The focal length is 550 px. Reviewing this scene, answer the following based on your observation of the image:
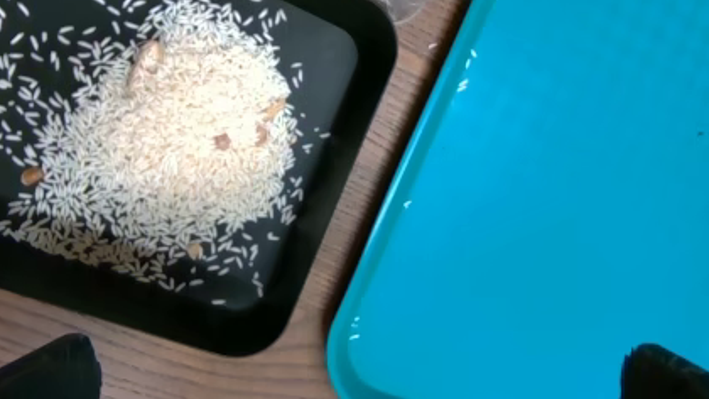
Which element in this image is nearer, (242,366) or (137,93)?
(137,93)

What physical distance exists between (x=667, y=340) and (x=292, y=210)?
273 mm

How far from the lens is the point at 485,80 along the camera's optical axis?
1.051 feet

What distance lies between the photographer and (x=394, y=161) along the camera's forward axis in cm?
31.6

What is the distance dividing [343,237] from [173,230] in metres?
0.093

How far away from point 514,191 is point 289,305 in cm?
15.0

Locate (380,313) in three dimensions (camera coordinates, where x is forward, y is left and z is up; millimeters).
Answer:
(326, -15, -67)

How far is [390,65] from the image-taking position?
284mm

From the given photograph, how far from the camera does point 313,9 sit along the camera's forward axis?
0.289 meters

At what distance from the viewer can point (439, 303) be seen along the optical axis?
33.4 cm

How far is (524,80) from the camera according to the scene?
1.069ft

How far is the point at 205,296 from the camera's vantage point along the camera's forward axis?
30.2 centimetres

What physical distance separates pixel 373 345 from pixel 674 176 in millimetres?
227

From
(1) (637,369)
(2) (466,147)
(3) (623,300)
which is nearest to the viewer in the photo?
(1) (637,369)

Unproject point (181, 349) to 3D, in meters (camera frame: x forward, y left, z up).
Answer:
(0.306, 0.095, -0.082)

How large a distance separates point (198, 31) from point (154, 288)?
13.7 cm

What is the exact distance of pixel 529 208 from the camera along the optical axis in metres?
0.338

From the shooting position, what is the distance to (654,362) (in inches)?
3.44

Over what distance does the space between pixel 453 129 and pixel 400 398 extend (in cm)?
16.4

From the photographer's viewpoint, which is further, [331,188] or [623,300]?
[623,300]

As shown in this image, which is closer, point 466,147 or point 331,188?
point 331,188

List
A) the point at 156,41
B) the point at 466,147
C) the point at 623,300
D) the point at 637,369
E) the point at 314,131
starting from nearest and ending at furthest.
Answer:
the point at 637,369 < the point at 156,41 < the point at 314,131 < the point at 466,147 < the point at 623,300

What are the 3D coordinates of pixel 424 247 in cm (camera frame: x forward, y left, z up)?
(32.7, -4.2, -2.8)
